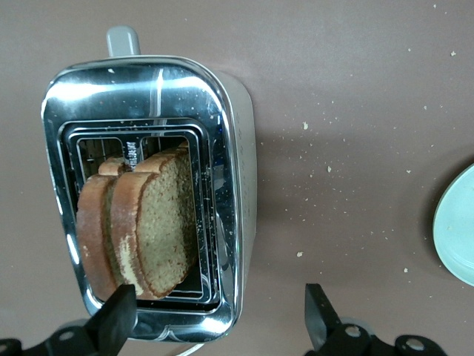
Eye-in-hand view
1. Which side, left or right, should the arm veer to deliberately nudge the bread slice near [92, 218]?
Left
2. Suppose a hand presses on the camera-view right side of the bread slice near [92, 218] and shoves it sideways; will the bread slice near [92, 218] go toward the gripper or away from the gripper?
Away from the gripper
